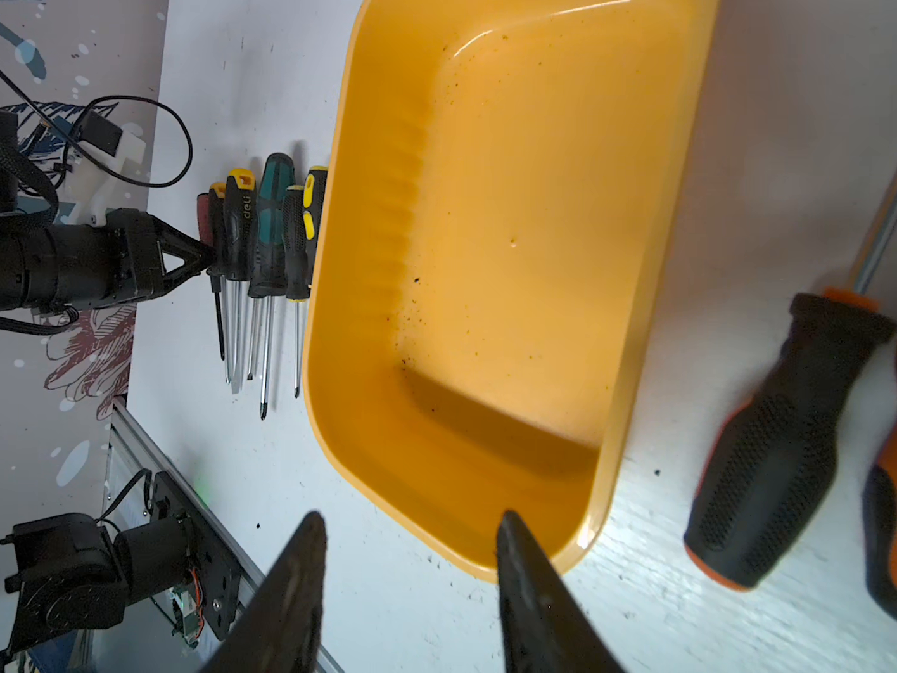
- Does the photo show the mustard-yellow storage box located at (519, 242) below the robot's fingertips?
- no
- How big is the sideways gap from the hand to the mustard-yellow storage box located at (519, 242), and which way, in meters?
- 0.058 m to the right
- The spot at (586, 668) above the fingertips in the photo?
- no
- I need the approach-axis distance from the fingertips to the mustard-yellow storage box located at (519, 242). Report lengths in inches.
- 5.7 in
